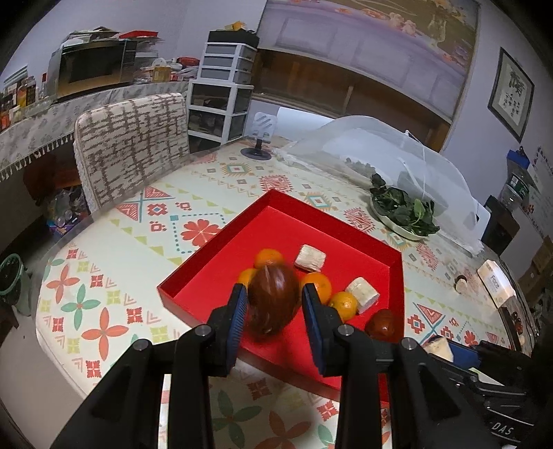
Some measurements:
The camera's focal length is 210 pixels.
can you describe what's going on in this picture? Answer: a black gripper is reaching over a red tray that holds round orange and brown items and some pale chunks, with a dark brown object between its fingers. the tray sits on a table with a floral cloth, near a plate of leafy greens and a sheer white cover. behind it are a chair, a stack of drawers and a microwave.
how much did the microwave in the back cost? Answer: i can't tell its price from a photo.
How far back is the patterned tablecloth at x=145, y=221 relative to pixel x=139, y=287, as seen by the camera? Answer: approx. 71 mm
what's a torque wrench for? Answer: it tightens bolts and nuts to a specific torque so they're neither too loose nor too tight.
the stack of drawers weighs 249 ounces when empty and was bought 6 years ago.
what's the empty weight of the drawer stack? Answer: 249 ounces
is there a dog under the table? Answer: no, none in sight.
